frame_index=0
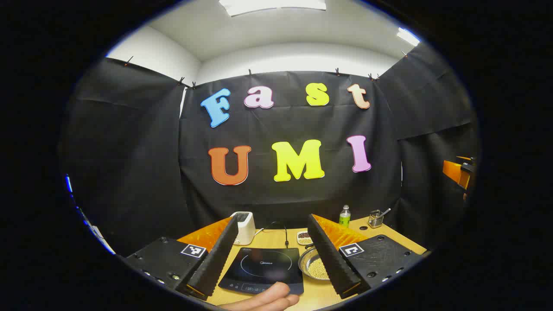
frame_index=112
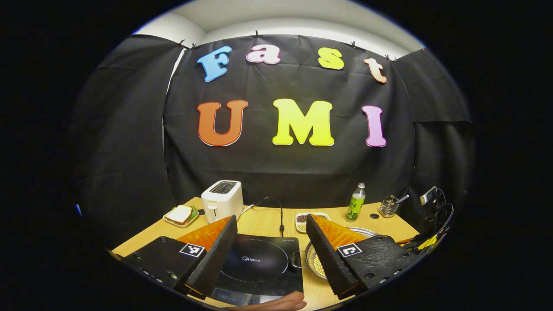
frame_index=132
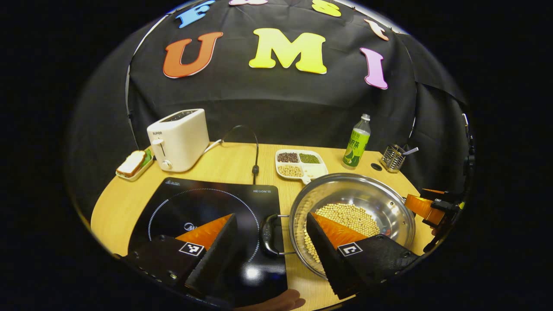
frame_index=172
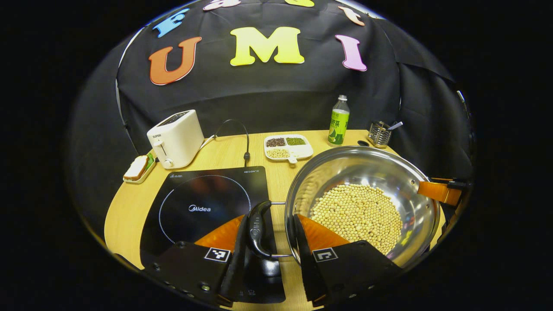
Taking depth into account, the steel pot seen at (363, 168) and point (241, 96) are 573 millimeters apart.
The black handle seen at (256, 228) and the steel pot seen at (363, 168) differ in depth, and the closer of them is the black handle.
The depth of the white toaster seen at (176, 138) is 330 millimeters.
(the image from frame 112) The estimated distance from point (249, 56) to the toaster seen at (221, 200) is 956 millimeters.
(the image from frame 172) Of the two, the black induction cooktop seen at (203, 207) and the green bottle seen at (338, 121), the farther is the green bottle.
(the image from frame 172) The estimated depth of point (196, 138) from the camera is 465 millimeters.
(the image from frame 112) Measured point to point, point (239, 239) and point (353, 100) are 968 millimeters apart.
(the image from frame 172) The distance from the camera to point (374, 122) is 451 millimeters.
